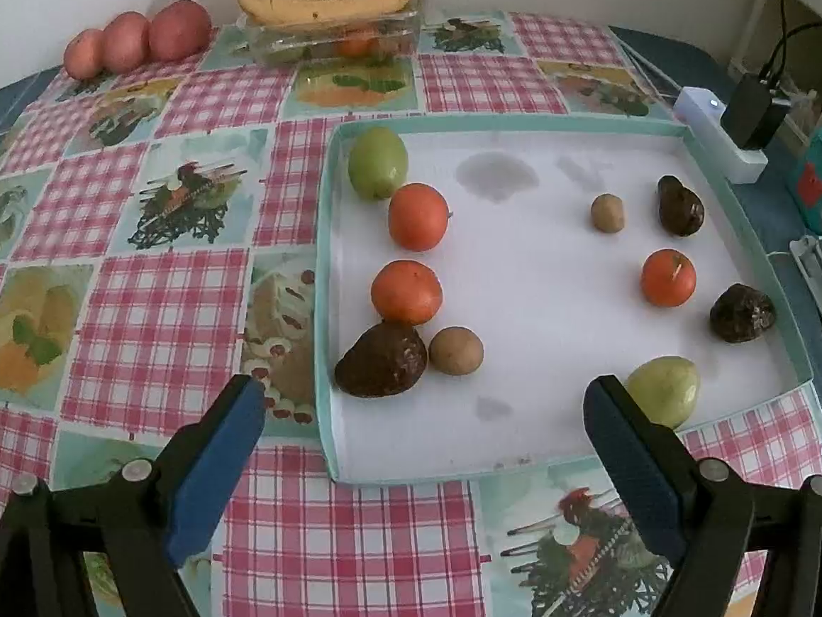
Question: How much is the distance from the green round fruit @ column 378, row 159 to the white tray @ column 547, row 290, in centimeters? Return JSON.
Answer: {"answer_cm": 13.1}

Question: Tell me the distance between the camera and the white tray @ column 547, row 290. [centimeters] Return JSON.
Answer: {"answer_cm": 25.1}

Question: Looking at the dark wrinkled avocado @ column 386, row 361, how wide is it, in centimeters? Return JSON.
Answer: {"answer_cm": 4.3}

